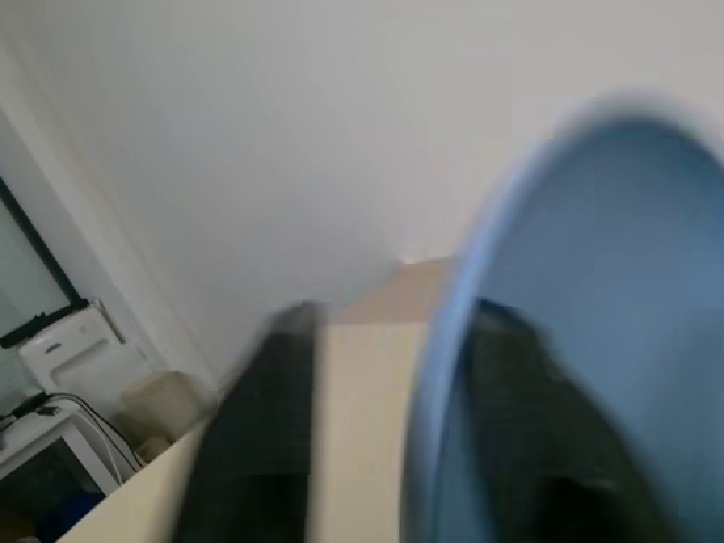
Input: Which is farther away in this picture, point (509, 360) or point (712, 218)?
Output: Point (712, 218)
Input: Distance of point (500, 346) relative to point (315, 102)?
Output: Approx. 75.6 centimetres
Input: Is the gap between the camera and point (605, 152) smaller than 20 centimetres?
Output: Yes
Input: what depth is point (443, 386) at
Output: Approx. 7.9 centimetres
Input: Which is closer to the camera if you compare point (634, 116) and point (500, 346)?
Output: Point (500, 346)
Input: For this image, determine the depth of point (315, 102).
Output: Approx. 77.9 centimetres
